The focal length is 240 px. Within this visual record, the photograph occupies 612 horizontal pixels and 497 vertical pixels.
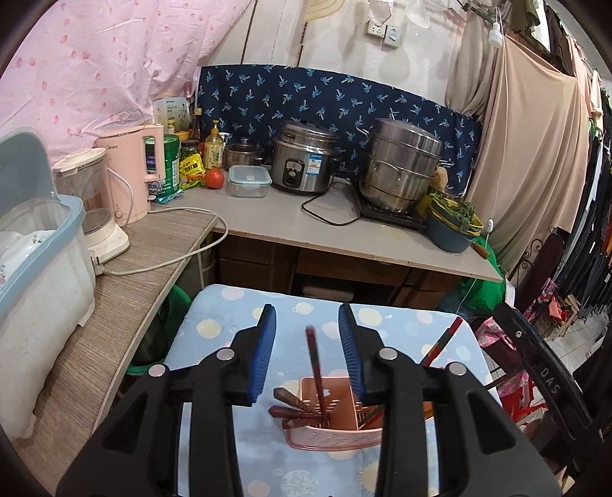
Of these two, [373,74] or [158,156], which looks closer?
[158,156]

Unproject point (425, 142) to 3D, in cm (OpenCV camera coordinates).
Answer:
(40.6, -35.8, 66.9)

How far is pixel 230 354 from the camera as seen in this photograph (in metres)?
0.076

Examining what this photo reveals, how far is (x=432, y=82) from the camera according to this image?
896 mm

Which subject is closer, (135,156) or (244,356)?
(244,356)

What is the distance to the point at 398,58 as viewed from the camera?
0.843 metres

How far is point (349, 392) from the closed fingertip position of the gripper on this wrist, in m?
0.174

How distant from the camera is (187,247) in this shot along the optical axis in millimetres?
474

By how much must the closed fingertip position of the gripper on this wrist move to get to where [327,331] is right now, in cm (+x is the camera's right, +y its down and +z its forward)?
(4.1, 13.0, 31.4)

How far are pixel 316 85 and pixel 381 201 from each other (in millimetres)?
605

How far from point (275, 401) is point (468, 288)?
983mm

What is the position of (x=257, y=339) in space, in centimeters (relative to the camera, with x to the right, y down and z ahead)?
(-2.0, 3.7, 8.9)

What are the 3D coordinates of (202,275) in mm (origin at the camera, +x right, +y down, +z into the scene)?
(-362, 94, 760)

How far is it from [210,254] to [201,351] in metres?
0.507

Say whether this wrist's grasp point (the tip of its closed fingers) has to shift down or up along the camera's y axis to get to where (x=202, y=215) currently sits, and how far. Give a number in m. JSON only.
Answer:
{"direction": "up", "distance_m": 0.126}

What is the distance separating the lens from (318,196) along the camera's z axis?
923 millimetres

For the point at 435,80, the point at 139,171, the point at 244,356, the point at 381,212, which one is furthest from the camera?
the point at 435,80

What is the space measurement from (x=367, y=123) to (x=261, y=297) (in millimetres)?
915

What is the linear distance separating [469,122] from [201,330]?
1406mm

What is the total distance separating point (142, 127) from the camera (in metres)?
0.418

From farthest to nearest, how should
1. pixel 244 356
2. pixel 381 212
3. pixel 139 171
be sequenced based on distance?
pixel 381 212, pixel 139 171, pixel 244 356

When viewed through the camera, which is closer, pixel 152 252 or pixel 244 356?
pixel 244 356

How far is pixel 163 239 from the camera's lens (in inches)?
18.86

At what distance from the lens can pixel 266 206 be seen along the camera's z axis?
768mm

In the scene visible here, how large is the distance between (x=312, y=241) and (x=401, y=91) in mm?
855

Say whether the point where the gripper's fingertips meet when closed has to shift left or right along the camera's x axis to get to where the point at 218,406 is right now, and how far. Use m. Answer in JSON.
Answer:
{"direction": "left", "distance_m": 0.025}

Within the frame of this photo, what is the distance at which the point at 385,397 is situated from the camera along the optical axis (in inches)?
2.52
